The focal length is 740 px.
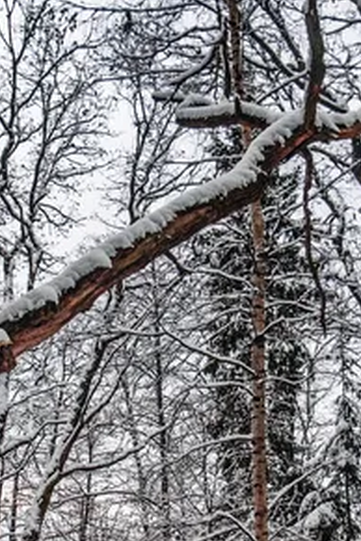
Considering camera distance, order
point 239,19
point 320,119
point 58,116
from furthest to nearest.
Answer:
1. point 58,116
2. point 239,19
3. point 320,119

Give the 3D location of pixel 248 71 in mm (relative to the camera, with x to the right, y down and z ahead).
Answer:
(780, -2298, 9145)

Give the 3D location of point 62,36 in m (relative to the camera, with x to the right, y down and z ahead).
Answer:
(-1.73, -3.35, 11.15)

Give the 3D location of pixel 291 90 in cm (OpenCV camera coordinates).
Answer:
(133, -216, 949)

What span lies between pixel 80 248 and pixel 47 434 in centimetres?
322

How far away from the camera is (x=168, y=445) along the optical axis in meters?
10.4

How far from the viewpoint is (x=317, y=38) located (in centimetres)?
431

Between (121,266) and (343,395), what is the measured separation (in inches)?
298

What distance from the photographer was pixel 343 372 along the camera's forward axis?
10699mm

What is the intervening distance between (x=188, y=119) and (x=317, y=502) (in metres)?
7.52

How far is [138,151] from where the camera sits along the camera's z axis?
37.1 feet

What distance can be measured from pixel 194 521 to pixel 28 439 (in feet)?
14.9

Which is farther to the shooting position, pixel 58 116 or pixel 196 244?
pixel 58 116

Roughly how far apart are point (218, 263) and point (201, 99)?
551 centimetres

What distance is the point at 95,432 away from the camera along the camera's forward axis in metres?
12.1

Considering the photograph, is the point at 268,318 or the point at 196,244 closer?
the point at 196,244

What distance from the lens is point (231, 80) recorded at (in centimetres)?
672

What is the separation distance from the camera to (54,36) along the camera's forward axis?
37.6 ft

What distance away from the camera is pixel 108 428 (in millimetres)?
11953

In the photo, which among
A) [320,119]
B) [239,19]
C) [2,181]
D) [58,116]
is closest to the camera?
[320,119]

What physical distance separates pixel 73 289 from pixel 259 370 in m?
3.55

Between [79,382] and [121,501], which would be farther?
[79,382]

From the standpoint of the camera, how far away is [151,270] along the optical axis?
35.4ft
